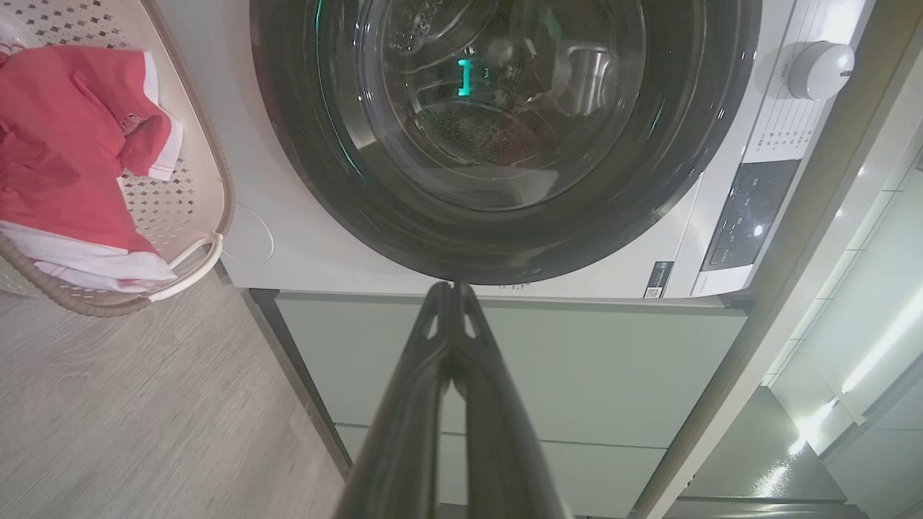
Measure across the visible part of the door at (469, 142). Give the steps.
True span ≈ 48.1 cm
Opposite edges: (280, 142), (721, 142)
Apparent span = 721 − 280 = 441 px
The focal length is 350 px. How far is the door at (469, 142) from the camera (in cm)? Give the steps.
Depth = focal length × true span / apparent span = 350 × 48.1 / 441 = 38.2 cm
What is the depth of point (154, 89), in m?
0.372
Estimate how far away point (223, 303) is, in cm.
64.3
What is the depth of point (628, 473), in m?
0.869
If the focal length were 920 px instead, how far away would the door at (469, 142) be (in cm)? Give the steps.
Depth = focal length × true span / apparent span = 920 × 48.1 / 441 = 100.3 cm
